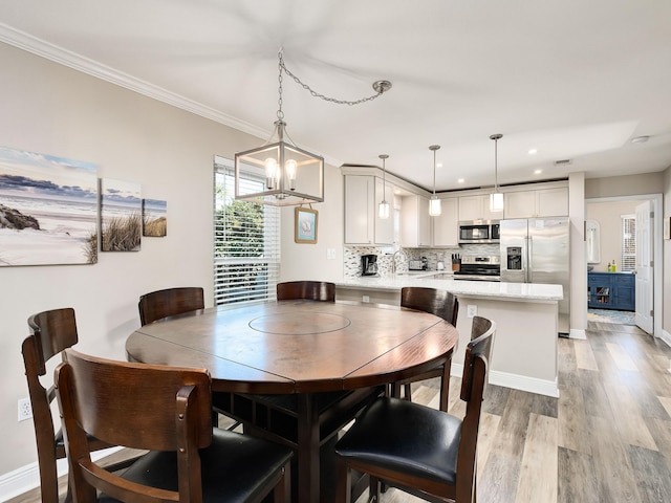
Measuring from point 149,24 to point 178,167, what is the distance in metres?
1.02

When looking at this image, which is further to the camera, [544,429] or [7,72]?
[544,429]

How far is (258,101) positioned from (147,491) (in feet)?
8.16

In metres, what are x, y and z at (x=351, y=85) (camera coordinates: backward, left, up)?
(-2.29, -0.11, 1.15)

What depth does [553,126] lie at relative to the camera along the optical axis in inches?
120

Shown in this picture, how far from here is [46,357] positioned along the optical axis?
3.98 ft

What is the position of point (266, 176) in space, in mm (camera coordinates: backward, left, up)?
(-1677, 346, 378)

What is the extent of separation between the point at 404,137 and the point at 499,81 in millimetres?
1179

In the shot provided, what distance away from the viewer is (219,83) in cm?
229

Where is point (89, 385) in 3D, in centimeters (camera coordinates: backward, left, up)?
(-75, 56, -30)

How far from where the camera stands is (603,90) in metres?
2.37

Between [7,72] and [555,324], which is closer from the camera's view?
[7,72]

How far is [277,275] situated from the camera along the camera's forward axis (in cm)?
346

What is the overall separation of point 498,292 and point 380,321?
158 centimetres

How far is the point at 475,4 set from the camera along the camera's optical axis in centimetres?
154

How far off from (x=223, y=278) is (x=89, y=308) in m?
1.06

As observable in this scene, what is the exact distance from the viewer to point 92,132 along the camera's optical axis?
2059mm

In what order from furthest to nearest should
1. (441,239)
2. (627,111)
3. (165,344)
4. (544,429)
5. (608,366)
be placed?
(441,239) > (608,366) > (627,111) > (544,429) > (165,344)

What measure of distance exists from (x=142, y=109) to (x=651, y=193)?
6.28m

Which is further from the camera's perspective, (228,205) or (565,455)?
(228,205)

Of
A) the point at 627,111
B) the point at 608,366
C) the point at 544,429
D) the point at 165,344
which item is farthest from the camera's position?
the point at 608,366

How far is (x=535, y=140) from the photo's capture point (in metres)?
3.44

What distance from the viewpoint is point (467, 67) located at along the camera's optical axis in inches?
81.8
